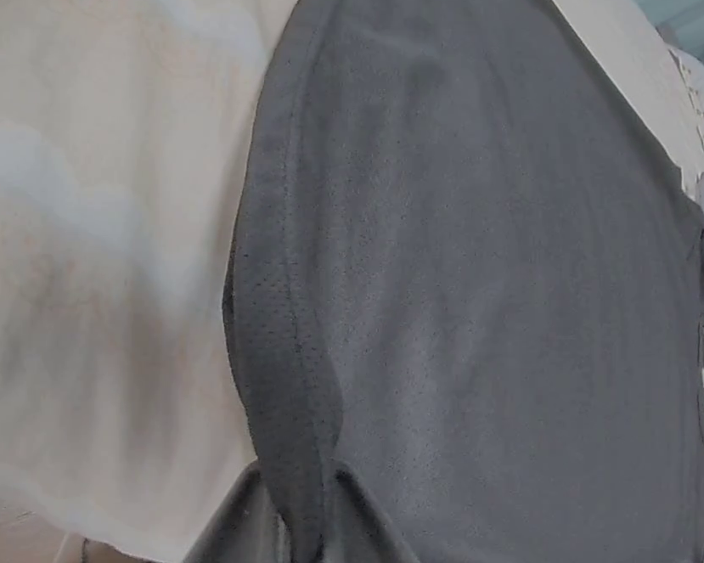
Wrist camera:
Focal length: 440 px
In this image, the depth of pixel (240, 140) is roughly 12.5 centimetres.
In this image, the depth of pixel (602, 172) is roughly 30.6 centimetres.
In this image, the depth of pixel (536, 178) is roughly 23.3 centimetres.
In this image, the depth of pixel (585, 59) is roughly 33.7 centimetres.
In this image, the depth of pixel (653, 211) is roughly 38.3 centimetres.
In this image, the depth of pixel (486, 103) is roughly 21.4 centimetres.
